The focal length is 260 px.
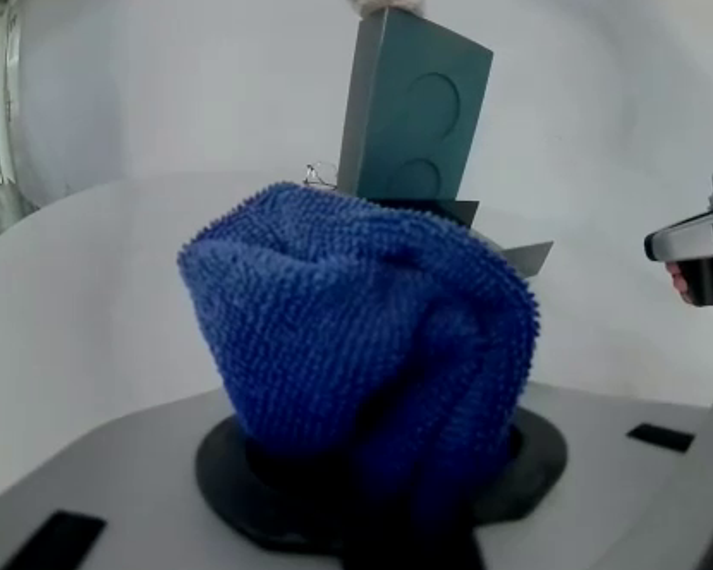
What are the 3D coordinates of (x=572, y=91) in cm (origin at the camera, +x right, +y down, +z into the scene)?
(39.5, -33.3, 29.6)

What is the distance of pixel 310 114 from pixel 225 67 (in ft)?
0.839

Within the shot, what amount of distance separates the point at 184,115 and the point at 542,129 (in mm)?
838

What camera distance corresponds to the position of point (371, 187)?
26.2 cm

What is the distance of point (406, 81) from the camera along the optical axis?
0.651 ft

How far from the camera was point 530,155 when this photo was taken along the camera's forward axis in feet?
1.269

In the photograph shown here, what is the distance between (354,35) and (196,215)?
427mm

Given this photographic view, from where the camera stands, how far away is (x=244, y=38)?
1.273ft

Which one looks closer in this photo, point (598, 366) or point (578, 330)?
point (598, 366)

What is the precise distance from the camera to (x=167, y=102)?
1.683ft

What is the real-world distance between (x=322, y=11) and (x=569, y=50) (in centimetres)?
48.0

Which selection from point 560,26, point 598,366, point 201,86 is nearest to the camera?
point 598,366

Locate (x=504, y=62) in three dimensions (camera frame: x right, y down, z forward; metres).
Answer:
(0.262, -0.382, 0.309)

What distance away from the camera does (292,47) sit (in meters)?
0.382

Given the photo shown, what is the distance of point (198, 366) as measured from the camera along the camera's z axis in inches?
5.46

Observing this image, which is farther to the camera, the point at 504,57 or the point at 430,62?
the point at 504,57

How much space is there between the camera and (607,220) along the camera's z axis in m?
0.394

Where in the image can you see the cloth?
(354,332)
